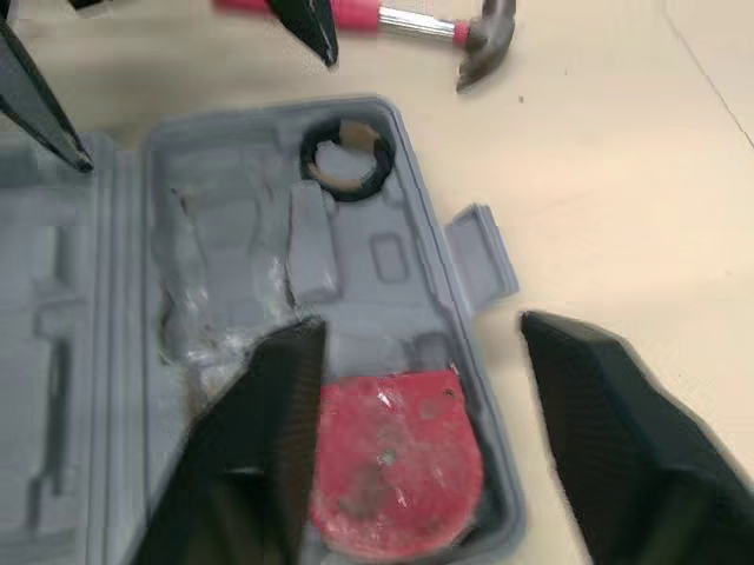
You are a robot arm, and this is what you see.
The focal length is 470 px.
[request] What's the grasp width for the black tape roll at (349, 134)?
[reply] 4.4 centimetres
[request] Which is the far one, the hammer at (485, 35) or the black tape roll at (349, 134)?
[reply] the hammer
